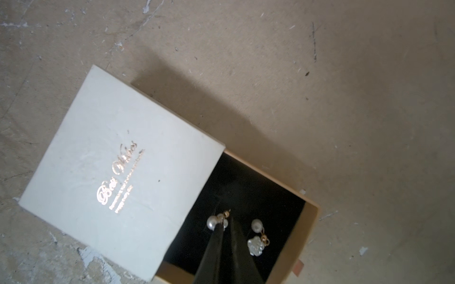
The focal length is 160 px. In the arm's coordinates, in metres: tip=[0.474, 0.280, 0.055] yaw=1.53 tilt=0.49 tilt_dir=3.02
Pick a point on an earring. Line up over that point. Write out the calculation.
Earring: pixel (258, 243)
Spot straight below the gripper: (227, 232)
Gap right in the picture: about 0.023 m
Gap up in the picture: about -0.014 m
Picture right, in the arm's axes = (cos(yaw), sin(yaw)) = (cos(1.53), sin(1.53)) = (0.041, 0.999)
Picture up, in the arm's axes = (-sin(yaw), cos(yaw)) = (-0.999, 0.041)
Move = gap right * picture right + gap up * picture up = 0.023 * (0.041, 0.999) + (-0.014) * (-0.999, 0.041) = (0.015, 0.022) m
New position = tip + move = (0.474, 0.280) + (0.015, 0.022) = (0.489, 0.302) m
Length of the move = sqrt(0.015^2 + 0.022^2) = 0.027 m
Lined up before moving (within 0.02 m)? 0.027 >= 0.02, so no
